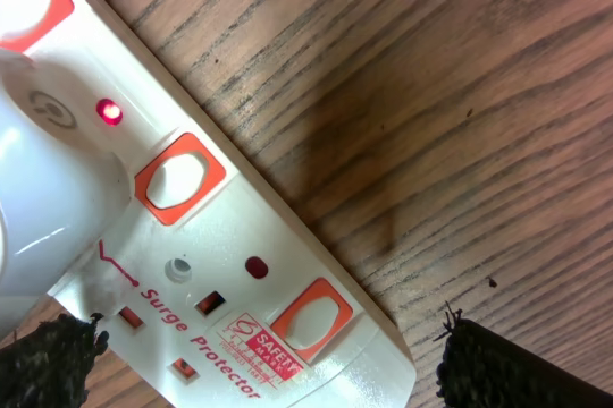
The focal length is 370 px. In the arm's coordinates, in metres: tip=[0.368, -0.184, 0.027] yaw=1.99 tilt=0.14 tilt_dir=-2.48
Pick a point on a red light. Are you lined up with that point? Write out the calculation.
Red light: at (111, 111)
Where the gripper would land: (272, 317)
Offset right in the image ≈ -0.040 m
Offset up in the image ≈ 0.055 m
Image right, in the arm's axes = (cos(yaw), sin(yaw)) = (cos(1.99), sin(1.99)) = (-0.407, 0.913)
Image up, in the arm's axes = (-sin(yaw), cos(yaw)) = (-0.913, -0.407)
Move = offset right × image right + offset up × image up = -0.040 × (-0.407, 0.913) + 0.055 × (-0.913, -0.407) = (-0.034, -0.059) m
New position = tip + move = (0.368, -0.184) + (-0.034, -0.059) = (0.334, -0.243) m
Distance to move = √((-0.034)² + (-0.059)²) = 0.068 m
Lined up (within 0.02 m)? 0.068 ≥ 0.02, so no
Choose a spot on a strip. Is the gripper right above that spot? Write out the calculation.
Strip: at (251, 282)
Where the gripper would land: (272, 317)
Offset right in the image ≈ -0.007 m
Offset up in the image ≈ 0.010 m
Image right, in the arm's axes = (cos(yaw), sin(yaw)) = (cos(1.99), sin(1.99)) = (-0.407, 0.913)
Image up, in the arm's axes = (-sin(yaw), cos(yaw)) = (-0.913, -0.407)
Move = offset right × image right + offset up × image up = -0.007 × (-0.407, 0.913) + 0.010 × (-0.913, -0.407) = (-0.006, -0.010) m
New position = tip + move = (0.368, -0.184) + (-0.006, -0.010) = (0.362, -0.194) m
Distance to move = √((-0.006)² + (-0.010)²) = 0.012 m
Lined up (within 0.02 m)? 0.012 < 0.02, so yes
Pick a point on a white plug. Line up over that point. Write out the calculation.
White plug: at (3, 194)
Where the gripper would land: (272, 317)
Offset right in the image ≈ -0.044 m
Offset up in the image ≈ 0.044 m
Image right, in the arm's axes = (cos(yaw), sin(yaw)) = (cos(1.99), sin(1.99)) = (-0.407, 0.913)
Image up, in the arm's axes = (-sin(yaw), cos(yaw)) = (-0.913, -0.407)
Move = offset right × image right + offset up × image up = -0.044 × (-0.407, 0.913) + 0.044 × (-0.913, -0.407) = (-0.022, -0.058) m
New position = tip + move = (0.368, -0.184) + (-0.022, -0.058) = (0.346, -0.242) m
Distance to move = √((-0.022)² + (-0.058)²) = 0.062 m
Lined up to begin with (within 0.02 m)? 0.062 ≥ 0.02, so no
